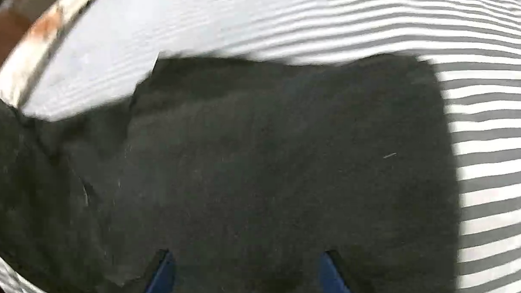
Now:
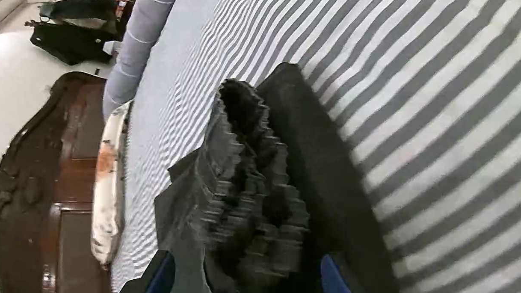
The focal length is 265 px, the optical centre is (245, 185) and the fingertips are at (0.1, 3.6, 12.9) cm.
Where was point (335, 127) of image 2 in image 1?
[450, 139]
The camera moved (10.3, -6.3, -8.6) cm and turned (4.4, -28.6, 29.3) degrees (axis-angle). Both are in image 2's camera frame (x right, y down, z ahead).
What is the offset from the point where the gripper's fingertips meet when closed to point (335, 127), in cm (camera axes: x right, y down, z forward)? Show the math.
Match in image 1: (450, 139)
Lens distortion: too large to triangulate
Estimated depth ≈ 15.9 cm
Right of the camera ≈ 5.7 cm
Down from the camera ≈ -3.7 cm
From the fingertips = (right, down, depth) - fingertips = (5.7, -3.7, 15.9) - (0.1, 3.6, 12.9) = (5.6, -7.3, 3.0) cm
If I closed now, would that point be between the fingertips? no
